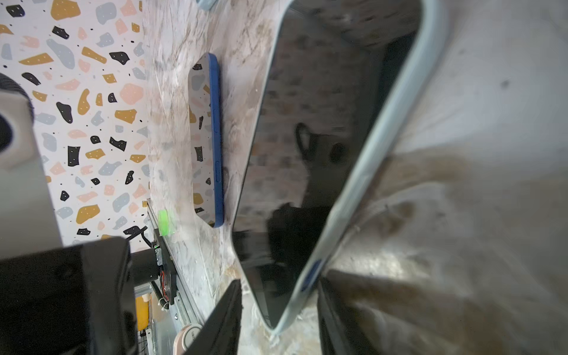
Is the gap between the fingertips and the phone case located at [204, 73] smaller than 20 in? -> yes
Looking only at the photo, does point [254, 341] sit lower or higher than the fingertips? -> lower
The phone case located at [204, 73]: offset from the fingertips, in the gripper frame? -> left 2.7 in, up 3.4 in, forward 5.2 in
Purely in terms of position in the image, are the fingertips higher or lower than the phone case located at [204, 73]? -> lower
